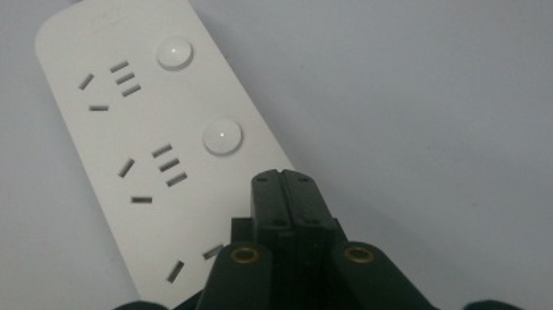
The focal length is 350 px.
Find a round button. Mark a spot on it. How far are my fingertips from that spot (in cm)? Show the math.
Where the fingertips would meet: at (269, 197), depth ≈ 11.2 cm
Round button: at (222, 133), depth ≈ 12.5 cm
Ahead = object depth − fingertip depth = 12.5 − 11.2 = 1.3 cm
Right of the fingertips ≈ -1.6 cm
Down from the fingertips ≈ -2.2 cm
Total distance = √(ahead² + right² + down²) = √(1.3² + (-1.6)² + (-2.2)²) = 3.0 cm
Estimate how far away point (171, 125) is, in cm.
12.8
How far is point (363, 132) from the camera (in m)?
0.158
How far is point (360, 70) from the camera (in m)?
0.168
